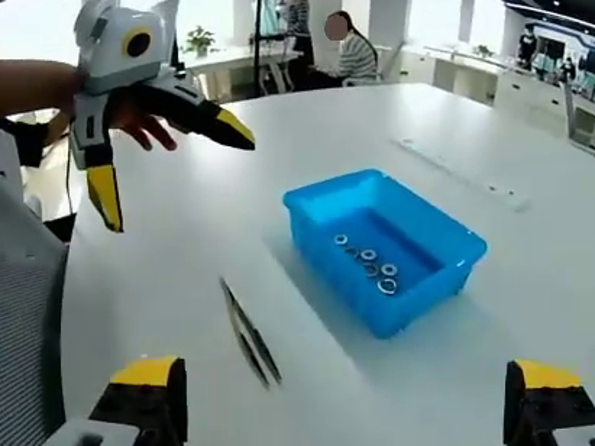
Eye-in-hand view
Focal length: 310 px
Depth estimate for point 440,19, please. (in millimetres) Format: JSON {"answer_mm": 3768}
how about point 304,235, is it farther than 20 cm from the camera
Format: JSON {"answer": true}
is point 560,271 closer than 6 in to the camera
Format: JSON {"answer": false}
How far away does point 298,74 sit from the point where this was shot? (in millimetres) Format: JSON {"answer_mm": 2417}
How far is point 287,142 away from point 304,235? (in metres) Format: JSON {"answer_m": 0.310}
